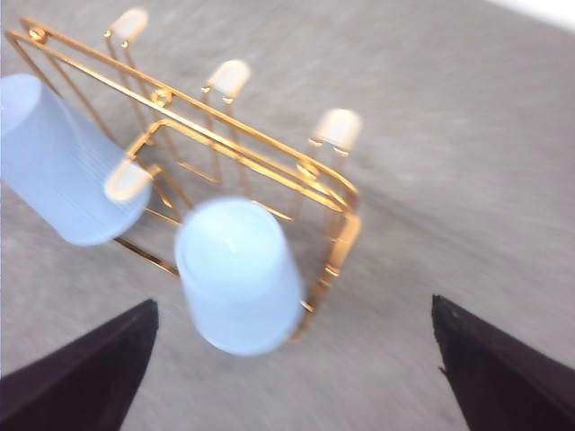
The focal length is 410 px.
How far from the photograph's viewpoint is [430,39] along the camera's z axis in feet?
1.50

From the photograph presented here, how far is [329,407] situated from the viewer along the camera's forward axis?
312 mm

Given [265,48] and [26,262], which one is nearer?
[26,262]

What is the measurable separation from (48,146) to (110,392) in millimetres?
215

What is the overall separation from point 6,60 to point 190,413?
0.42 metres

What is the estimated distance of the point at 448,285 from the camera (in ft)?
1.15

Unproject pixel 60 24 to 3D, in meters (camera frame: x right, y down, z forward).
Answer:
(-0.267, -0.216, 0.463)

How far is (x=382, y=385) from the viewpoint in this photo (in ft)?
1.04

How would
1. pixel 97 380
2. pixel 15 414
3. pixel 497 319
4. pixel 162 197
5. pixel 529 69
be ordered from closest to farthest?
1. pixel 15 414
2. pixel 97 380
3. pixel 497 319
4. pixel 162 197
5. pixel 529 69

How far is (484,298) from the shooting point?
13.61 inches

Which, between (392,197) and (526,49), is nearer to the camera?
(392,197)

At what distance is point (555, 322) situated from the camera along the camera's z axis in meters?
0.34

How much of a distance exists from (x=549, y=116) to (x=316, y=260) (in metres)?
0.29

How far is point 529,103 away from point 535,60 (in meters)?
0.06

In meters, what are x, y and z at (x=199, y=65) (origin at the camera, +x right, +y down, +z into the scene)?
(-0.104, -0.160, 0.440)

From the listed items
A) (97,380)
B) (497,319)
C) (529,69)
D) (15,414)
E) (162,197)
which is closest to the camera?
(15,414)

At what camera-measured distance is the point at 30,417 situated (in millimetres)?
64

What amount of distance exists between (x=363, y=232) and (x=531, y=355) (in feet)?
0.95

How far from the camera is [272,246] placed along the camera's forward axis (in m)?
0.20

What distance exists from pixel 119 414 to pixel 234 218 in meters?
0.13

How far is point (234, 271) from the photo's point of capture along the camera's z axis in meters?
0.20

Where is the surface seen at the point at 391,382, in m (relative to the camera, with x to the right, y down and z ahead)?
(0.075, 0.131, 0.319)

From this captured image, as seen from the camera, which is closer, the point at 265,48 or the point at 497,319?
the point at 497,319
